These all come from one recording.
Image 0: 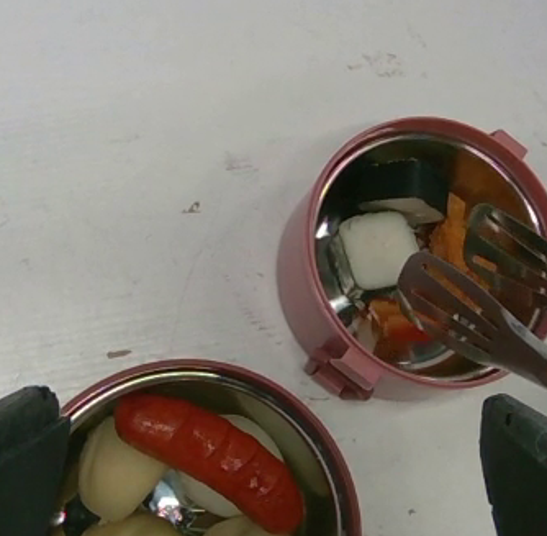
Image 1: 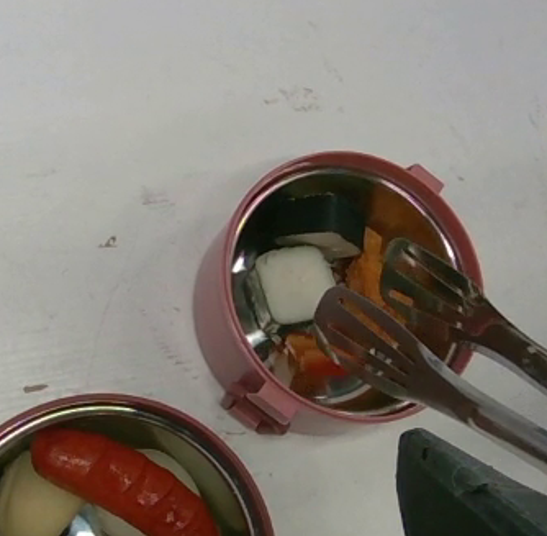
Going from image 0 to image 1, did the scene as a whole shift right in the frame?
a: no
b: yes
a
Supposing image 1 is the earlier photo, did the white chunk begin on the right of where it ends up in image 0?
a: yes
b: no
b
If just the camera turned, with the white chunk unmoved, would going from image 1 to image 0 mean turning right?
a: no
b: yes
a
